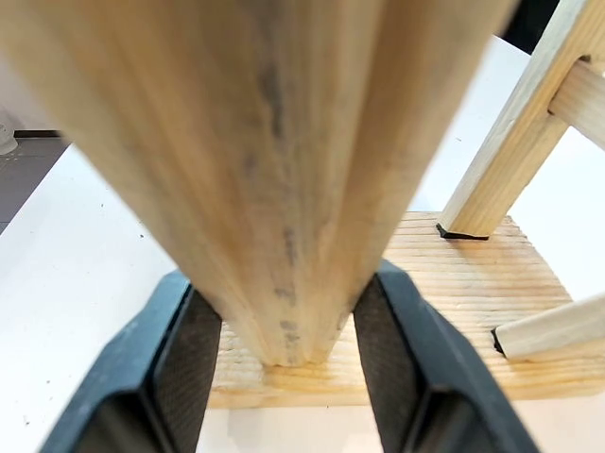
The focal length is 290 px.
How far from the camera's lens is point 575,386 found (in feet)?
0.44

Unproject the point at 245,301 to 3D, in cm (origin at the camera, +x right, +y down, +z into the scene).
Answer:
(-1.3, 1.5, 7.2)

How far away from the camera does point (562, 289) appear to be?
0.17 m

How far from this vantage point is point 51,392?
140 millimetres

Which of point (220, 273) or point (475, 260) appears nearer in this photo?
point (220, 273)

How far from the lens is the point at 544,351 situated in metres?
0.12

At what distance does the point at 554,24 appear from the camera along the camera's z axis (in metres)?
0.12

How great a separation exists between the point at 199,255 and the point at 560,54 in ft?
0.53

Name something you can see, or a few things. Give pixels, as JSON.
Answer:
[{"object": "wooden leg", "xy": [275, 170]}]

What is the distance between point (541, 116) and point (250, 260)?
0.522 feet

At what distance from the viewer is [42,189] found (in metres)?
0.26

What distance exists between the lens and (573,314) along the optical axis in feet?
0.36

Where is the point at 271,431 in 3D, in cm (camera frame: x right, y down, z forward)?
(-1.2, 8.4, 12.7)

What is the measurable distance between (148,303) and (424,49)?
69mm

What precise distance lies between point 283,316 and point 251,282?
0.02 metres

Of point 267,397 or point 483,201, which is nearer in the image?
point 267,397

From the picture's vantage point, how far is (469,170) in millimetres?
168

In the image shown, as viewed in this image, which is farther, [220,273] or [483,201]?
[483,201]
